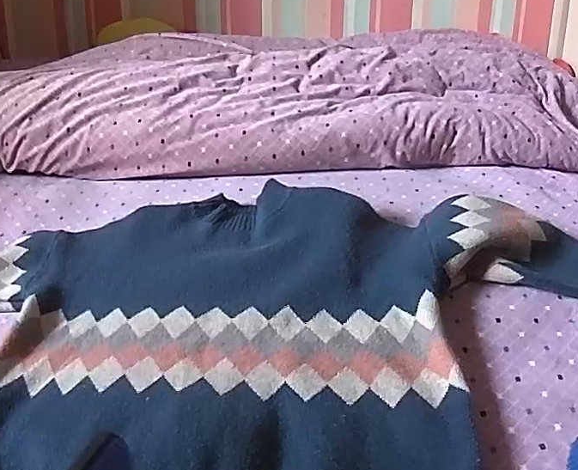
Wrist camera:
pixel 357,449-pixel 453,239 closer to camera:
pixel 357,449
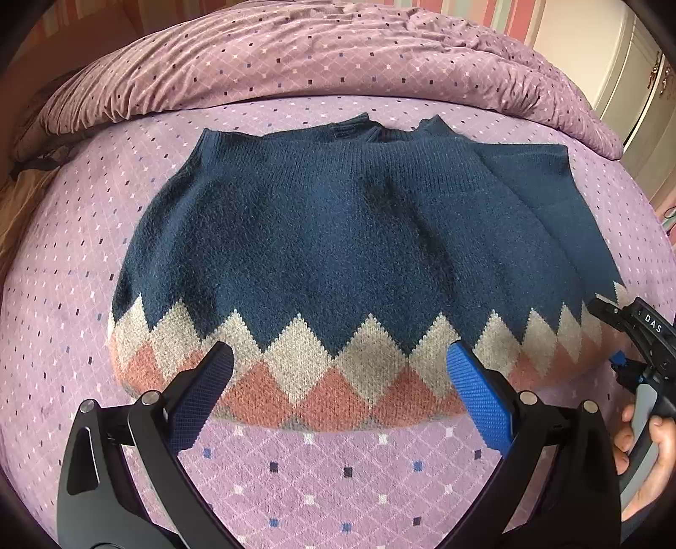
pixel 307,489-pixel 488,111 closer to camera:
pixel 307,489
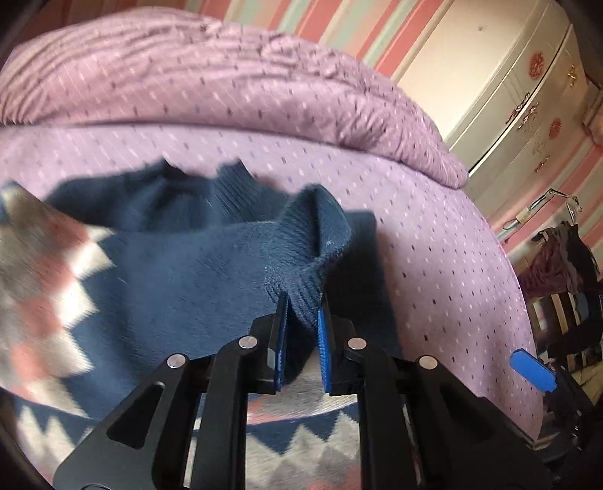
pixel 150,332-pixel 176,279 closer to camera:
pixel 150,332
